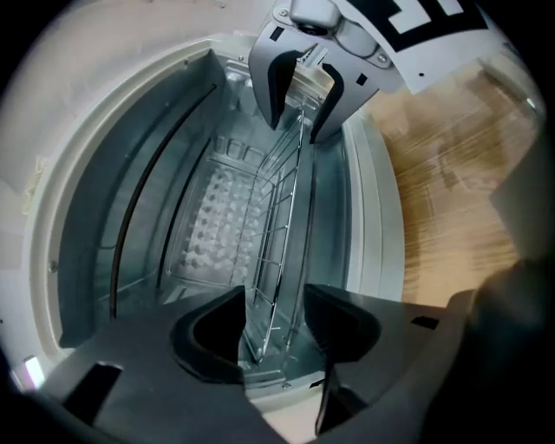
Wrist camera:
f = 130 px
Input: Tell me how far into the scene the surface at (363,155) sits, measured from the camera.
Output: Approximately 4.8in.
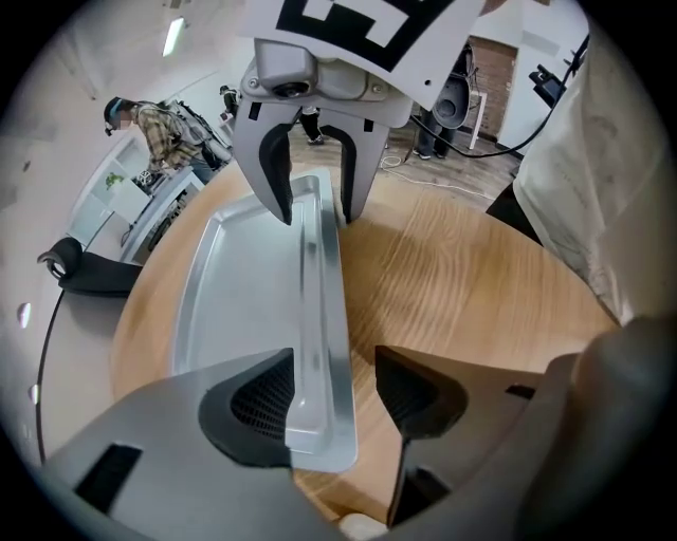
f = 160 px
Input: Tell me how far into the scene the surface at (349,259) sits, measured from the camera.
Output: Approximately 5.6in.
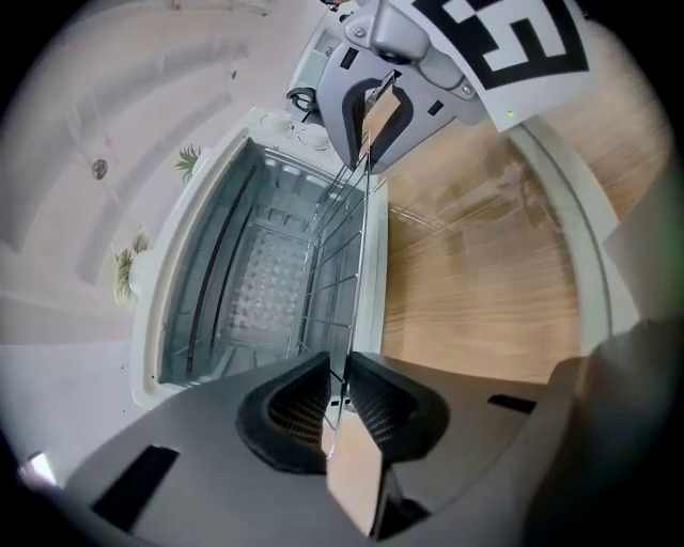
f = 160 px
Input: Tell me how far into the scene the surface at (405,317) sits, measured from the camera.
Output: Approximately 6.8in.
